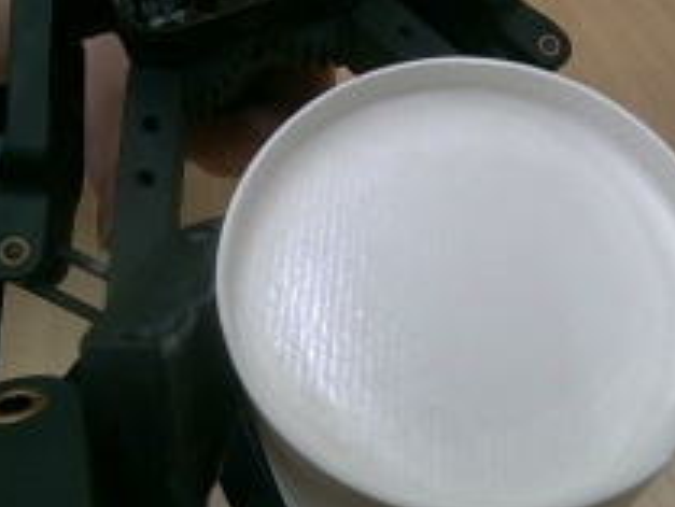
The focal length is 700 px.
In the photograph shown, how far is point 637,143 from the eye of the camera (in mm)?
80

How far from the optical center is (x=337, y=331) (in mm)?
75

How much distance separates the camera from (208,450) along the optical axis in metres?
0.08

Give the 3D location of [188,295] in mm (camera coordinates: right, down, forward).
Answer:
(-16, 4, 78)

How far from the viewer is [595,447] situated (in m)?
0.07

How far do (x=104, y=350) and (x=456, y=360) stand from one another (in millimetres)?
35

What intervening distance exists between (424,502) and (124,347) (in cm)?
3.2

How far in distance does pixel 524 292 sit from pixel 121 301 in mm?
44

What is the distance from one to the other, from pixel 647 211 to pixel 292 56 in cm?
9.2

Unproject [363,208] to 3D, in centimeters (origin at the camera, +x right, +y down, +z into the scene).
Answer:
(0.3, -0.5, 8.1)

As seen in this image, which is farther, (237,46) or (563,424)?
(237,46)

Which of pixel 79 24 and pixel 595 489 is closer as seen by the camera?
pixel 595 489

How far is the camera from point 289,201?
0.08 metres

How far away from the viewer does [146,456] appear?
7.2 cm

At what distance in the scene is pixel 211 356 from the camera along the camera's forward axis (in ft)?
0.26

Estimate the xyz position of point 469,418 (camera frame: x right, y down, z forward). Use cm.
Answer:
(1.3, 1.6, 7.0)

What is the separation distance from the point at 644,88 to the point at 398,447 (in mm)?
251

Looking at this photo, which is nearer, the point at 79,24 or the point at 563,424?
the point at 563,424

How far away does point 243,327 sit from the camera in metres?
0.08

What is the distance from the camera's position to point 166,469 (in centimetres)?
7.3
